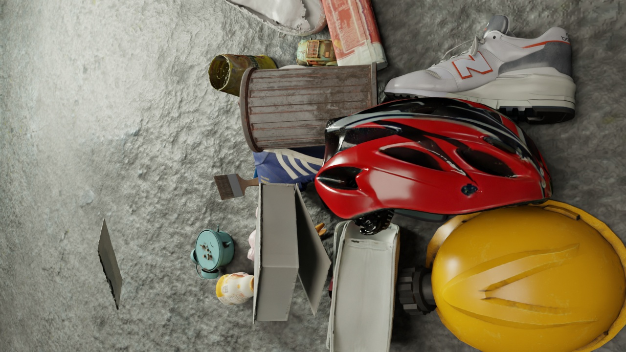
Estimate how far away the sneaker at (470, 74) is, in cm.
58.3
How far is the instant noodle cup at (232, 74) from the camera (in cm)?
87.2
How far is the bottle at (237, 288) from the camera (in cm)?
89.7
